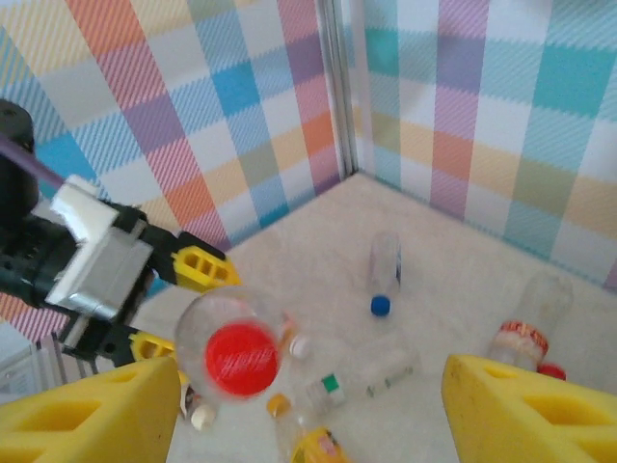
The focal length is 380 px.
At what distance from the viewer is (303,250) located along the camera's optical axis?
792mm

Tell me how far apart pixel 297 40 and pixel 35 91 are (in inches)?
18.94

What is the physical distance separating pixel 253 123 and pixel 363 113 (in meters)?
0.265

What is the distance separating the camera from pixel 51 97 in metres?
0.571

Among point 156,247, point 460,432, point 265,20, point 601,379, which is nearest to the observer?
point 460,432

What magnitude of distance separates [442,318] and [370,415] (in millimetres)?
195

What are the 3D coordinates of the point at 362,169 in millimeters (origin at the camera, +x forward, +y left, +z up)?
(1003, -153, 168)

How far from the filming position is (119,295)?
0.622 feet

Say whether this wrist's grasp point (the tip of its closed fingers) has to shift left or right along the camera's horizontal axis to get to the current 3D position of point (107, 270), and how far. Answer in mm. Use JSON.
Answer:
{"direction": "left", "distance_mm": 100}

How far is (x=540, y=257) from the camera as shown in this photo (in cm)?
68.9

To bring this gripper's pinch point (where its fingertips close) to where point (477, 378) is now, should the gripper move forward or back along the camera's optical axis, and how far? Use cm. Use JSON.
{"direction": "back", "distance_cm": 1.7}

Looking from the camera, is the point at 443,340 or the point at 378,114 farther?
the point at 378,114

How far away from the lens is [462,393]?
83 millimetres

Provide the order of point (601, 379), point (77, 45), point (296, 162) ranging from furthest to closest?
point (296, 162) > point (77, 45) > point (601, 379)

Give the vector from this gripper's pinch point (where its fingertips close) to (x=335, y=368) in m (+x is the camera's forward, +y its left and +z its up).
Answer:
(0.486, -0.047, -0.173)

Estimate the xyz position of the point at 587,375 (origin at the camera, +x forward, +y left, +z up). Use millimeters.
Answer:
(503, -380, -191)

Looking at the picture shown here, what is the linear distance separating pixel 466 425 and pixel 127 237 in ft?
0.580

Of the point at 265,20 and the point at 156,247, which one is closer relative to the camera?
the point at 156,247

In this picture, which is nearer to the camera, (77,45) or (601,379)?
(601,379)

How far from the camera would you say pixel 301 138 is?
898mm

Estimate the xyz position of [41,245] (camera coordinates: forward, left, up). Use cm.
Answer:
(24.8, 17.3, -0.8)

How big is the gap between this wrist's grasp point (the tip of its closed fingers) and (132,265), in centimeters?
13.8

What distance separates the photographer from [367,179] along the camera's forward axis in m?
0.942

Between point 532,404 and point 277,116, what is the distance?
0.820 metres

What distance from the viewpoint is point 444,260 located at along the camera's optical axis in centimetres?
70.0

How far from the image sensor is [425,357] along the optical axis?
0.565 metres

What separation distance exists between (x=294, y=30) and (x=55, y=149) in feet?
1.626
